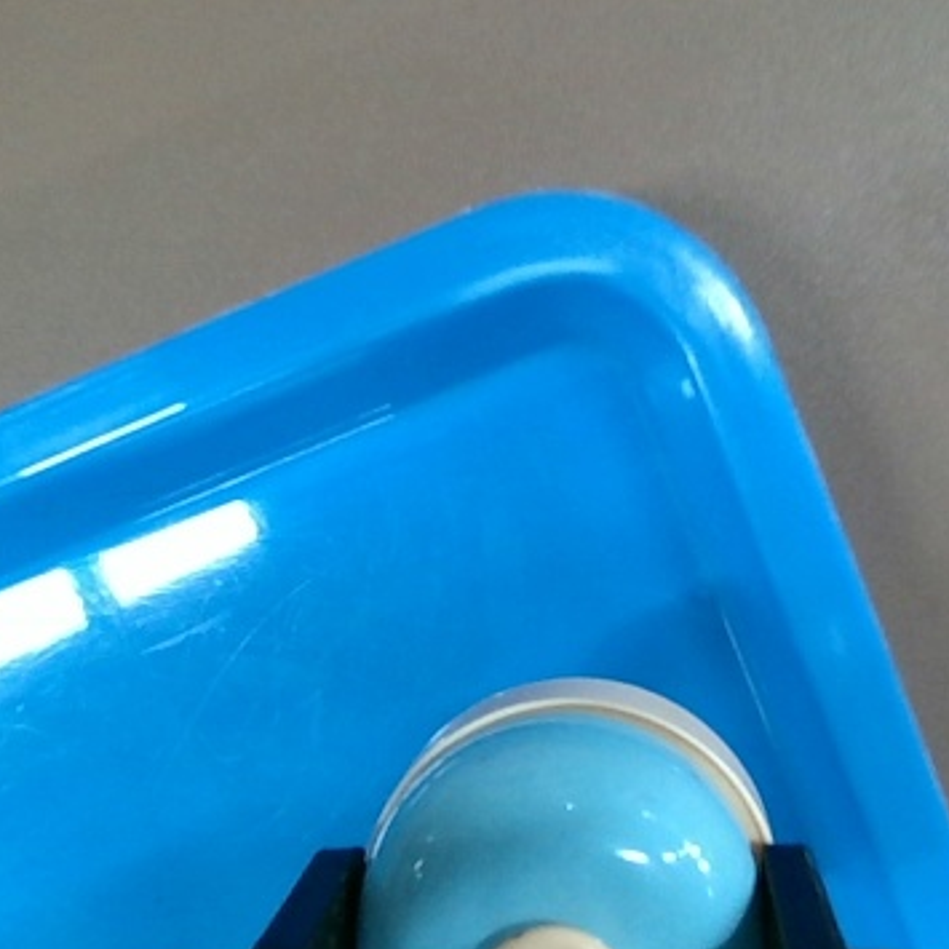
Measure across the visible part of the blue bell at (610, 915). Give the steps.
Physical span: about 5.2 cm
Endpoints: (362, 915), (757, 915)
Span in pixels = 757 - 362 = 395 px
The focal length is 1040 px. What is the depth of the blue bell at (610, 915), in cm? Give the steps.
Depth = focal length * physical span / span in pixels = 1040 * 5.2 / 395 = 13.7 cm
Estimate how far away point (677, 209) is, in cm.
20.1
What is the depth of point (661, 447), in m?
0.201
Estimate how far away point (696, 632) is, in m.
0.206
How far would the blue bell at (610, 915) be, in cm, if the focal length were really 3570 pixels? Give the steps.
Depth = focal length * physical span / span in pixels = 3570 * 5.2 / 395 = 47.0 cm
